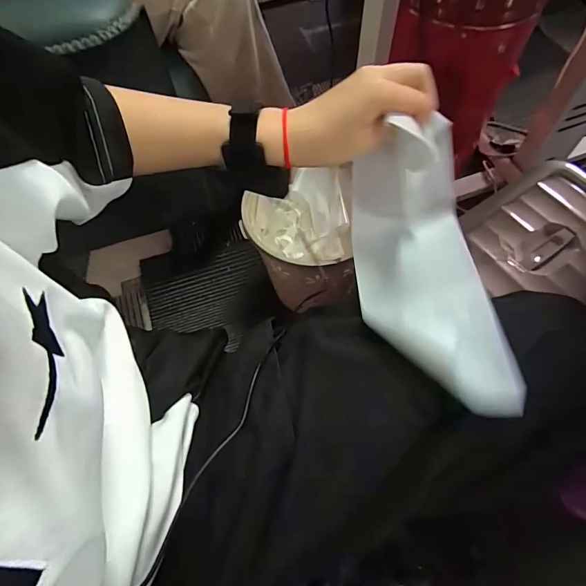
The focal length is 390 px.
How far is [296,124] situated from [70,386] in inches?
9.94

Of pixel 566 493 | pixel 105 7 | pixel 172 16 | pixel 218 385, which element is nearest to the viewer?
pixel 218 385

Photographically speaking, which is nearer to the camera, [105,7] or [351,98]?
[351,98]

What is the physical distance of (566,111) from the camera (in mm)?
904

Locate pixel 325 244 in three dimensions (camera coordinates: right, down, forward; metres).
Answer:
(0.056, -0.083, 0.667)

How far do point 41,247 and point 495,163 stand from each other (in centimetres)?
113.9

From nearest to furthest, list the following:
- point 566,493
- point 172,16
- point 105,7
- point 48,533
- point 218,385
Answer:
point 48,533, point 218,385, point 105,7, point 172,16, point 566,493

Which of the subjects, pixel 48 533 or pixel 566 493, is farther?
pixel 566 493

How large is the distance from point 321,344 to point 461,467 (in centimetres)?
14.9

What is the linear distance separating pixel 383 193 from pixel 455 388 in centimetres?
18.5

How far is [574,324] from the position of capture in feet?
1.034

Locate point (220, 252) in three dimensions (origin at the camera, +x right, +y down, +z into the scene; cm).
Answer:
(-18.5, -10.2, 99.4)

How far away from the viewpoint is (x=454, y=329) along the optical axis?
0.967 ft

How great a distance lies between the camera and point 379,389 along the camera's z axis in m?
0.325

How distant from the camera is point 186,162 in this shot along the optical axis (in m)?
0.337

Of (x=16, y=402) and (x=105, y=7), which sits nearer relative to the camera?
(x=16, y=402)

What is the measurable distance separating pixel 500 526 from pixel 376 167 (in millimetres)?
698

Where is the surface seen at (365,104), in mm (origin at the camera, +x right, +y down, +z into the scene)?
(56, -144, 300)

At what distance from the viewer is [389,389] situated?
32.4cm

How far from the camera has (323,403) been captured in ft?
1.070

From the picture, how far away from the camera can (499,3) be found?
0.667m

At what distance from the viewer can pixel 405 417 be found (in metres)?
0.314

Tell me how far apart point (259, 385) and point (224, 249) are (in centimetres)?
69.4
